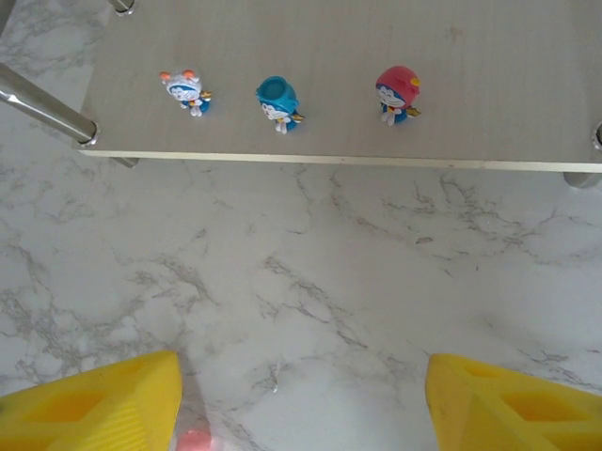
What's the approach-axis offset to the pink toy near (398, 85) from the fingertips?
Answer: The approach-axis offset between the TCP and the pink toy near (398, 85) is 20.0 centimetres.
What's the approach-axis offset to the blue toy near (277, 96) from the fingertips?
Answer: The approach-axis offset between the TCP and the blue toy near (277, 96) is 22.2 centimetres.
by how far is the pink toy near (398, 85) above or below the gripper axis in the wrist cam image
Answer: Looking through the wrist camera, the vertical separation between the gripper's forward line and the pink toy near (398, 85) is 5.6 centimetres up.
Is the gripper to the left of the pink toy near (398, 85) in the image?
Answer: Yes.
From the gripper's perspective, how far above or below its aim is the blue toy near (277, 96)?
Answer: Looking through the wrist camera, the vertical separation between the gripper's forward line and the blue toy near (277, 96) is 4.7 centimetres up.
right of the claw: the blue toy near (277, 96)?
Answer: No.
